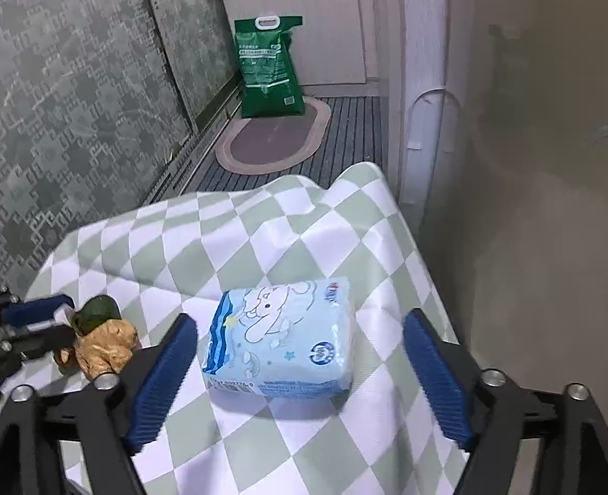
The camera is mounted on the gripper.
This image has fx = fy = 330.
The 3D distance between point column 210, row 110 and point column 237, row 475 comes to 121 cm.
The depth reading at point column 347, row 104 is 122 cm.
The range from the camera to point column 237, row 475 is 12 cm.
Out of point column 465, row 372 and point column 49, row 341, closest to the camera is point column 465, row 372.
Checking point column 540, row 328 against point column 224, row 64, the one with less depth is point column 540, row 328.
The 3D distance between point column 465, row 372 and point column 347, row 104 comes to 130 cm.
